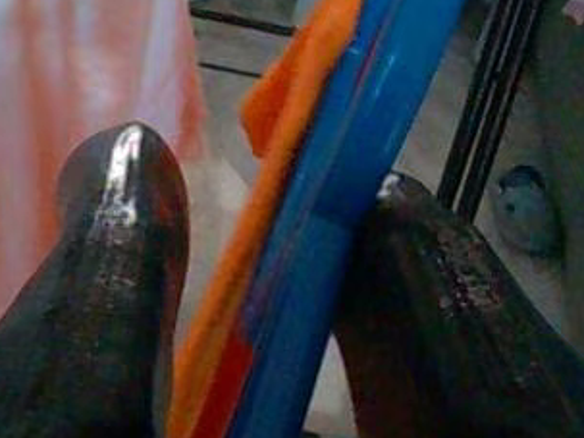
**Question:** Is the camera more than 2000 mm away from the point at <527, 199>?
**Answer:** no

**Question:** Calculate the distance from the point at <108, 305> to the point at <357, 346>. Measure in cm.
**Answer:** 3.1 cm

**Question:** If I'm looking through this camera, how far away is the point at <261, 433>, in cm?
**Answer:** 7.7 cm

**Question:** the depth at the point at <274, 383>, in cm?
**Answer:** 7.8 cm

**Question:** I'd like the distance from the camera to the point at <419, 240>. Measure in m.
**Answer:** 0.080 m

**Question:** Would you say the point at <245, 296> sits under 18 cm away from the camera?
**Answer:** yes

